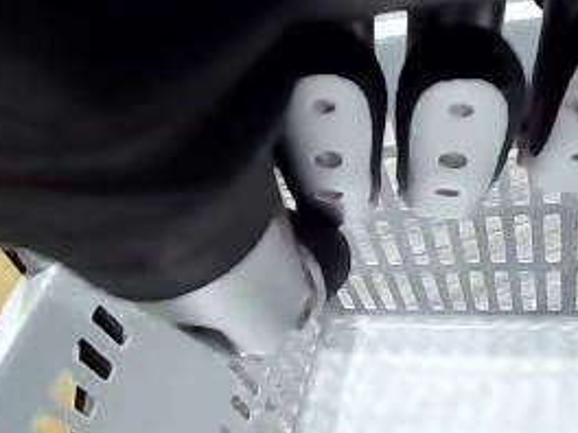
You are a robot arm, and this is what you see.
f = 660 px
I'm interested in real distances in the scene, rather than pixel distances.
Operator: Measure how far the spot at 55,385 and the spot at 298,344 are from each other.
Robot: 16.6 centimetres
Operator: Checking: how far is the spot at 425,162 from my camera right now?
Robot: 10.0 centimetres
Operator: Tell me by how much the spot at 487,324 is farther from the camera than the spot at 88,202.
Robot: 29.6 centimetres
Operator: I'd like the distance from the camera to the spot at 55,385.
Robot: 22.9 centimetres
